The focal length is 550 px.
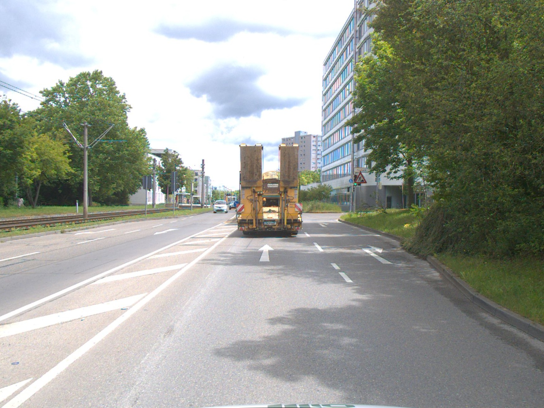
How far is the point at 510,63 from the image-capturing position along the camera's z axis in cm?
1093

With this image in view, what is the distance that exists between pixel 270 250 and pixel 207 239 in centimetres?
439

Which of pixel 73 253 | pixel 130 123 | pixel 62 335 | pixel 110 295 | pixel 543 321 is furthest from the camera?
pixel 130 123

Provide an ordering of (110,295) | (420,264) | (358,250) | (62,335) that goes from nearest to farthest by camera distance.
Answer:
(62,335) → (110,295) → (420,264) → (358,250)

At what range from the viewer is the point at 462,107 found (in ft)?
35.8

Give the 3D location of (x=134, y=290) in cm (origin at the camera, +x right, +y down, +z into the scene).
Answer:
(-225, 134, 899)

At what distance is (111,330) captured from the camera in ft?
20.8

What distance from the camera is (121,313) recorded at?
288 inches

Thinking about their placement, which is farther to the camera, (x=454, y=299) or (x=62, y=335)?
(x=454, y=299)

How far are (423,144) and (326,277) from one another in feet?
18.0

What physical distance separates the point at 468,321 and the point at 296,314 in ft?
7.29

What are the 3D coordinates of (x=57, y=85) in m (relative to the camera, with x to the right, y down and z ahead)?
(-28.43, -14.95, 73.16)

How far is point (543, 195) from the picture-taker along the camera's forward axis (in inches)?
477

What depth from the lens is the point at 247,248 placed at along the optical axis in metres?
16.2

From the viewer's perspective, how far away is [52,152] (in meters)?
49.6

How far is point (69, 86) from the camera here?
253ft

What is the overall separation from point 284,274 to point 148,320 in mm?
4374

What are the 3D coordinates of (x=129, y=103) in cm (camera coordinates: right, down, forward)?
(-1998, -1346, 7737)

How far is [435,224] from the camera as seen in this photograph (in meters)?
15.4

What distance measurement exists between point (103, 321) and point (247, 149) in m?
14.5

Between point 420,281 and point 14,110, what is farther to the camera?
point 14,110

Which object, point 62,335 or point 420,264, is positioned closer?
point 62,335

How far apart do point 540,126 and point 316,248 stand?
8.08 metres
